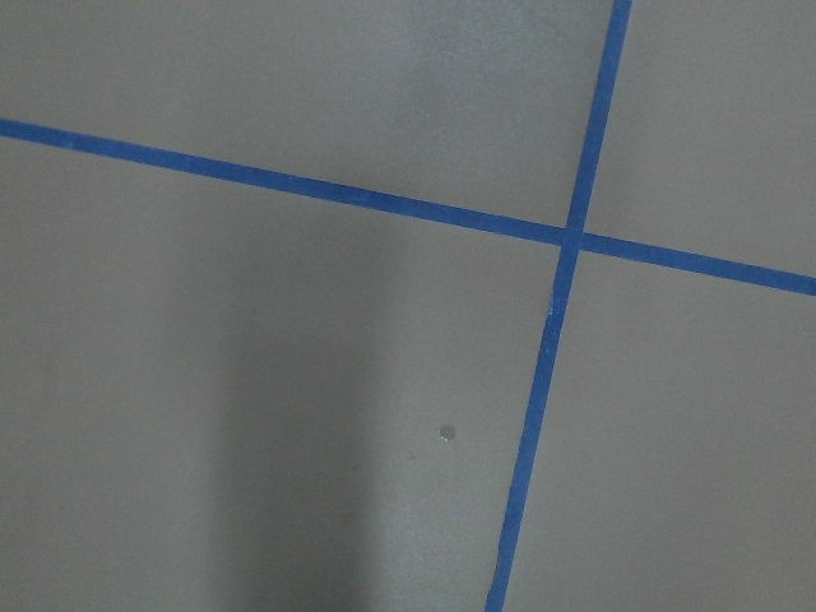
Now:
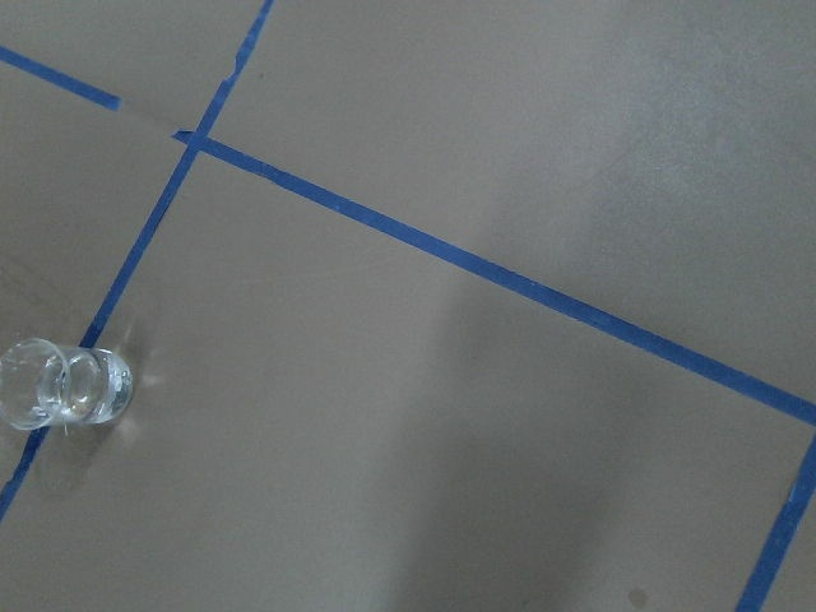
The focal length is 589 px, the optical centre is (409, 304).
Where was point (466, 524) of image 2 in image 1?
[284, 420]
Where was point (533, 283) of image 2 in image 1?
[287, 176]
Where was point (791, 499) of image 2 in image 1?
[550, 311]
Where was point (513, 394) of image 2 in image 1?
[295, 288]
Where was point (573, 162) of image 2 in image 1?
[294, 41]
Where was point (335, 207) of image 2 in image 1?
[60, 143]
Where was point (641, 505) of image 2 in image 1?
[432, 354]
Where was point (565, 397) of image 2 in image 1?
[343, 277]
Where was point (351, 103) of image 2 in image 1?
[41, 23]
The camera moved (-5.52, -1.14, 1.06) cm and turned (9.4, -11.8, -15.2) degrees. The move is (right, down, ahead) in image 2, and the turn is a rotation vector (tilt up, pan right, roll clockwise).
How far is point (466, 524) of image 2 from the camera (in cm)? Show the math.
Same point in image 1: (284, 420)
Lens distortion: small
With the camera's turn undone = (284, 420) rotated by (-9.4, 11.8, 15.2) degrees = (364, 497)
Parallax in x = 364 − 466 = -102 px
Pixels from centre = 364 − 409 = -45 px
Depth = (focal length × move right − pixels from centre × move ahead) / parallax = (589 × (-5.52) − (-45) × 1.06) / (-102) = (-3251.28 − (-47.7)) / (-102) = -3203.58 / (-102) = 31.4 cm
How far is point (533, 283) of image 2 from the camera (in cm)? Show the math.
Same point in image 1: (287, 176)
Lens distortion: small
With the camera's turn undone = (287, 176) rotated by (-9.4, 11.8, 15.2) degrees = (434, 264)
Parallax in x = 434 − 533 = -99 px
Pixels from centre = 434 − 409 = 25 px
Depth = (focal length × move right − pixels from centre × move ahead) / parallax = (589 × (-5.52) − 25 × 1.06) / (-99) = (-3251.28 − 26.5) / (-99) = -3277.78 / (-99) = 33.1 cm
